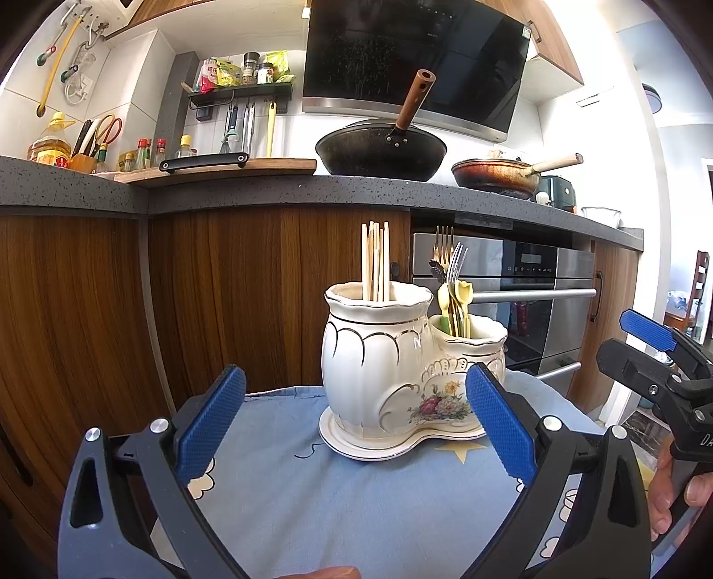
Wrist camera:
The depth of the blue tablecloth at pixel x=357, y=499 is 168 millimetres.
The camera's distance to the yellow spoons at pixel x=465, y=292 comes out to 276 millimetres.
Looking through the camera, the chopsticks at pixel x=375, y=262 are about 251 millimetres away.
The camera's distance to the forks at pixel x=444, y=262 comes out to 293 millimetres.
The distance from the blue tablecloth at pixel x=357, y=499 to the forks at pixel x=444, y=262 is 251 millimetres.
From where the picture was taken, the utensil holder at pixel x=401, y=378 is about 186 millimetres away.
